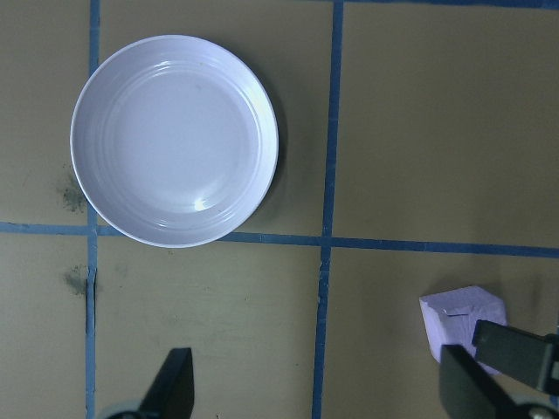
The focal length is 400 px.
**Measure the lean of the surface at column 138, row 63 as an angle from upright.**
51°

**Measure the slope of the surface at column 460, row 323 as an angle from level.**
4°

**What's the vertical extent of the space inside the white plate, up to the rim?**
2.2 centimeters

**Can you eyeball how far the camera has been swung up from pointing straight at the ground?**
5°

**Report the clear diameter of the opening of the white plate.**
19.0 centimeters

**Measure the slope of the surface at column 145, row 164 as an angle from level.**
2°

